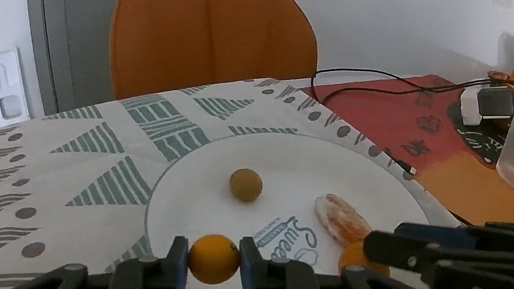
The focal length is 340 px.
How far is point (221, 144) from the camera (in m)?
0.292
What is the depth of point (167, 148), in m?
0.341
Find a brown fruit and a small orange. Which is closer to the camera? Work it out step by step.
Brown fruit: pixel (245, 184), depth ≈ 27.3 cm
Small orange: pixel (212, 256), depth ≈ 13.2 cm
Depths: 13.2 < 27.3
Closer: small orange
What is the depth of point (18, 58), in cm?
129.8
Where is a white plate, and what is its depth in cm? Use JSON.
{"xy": [192, 202], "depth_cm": 25.5}
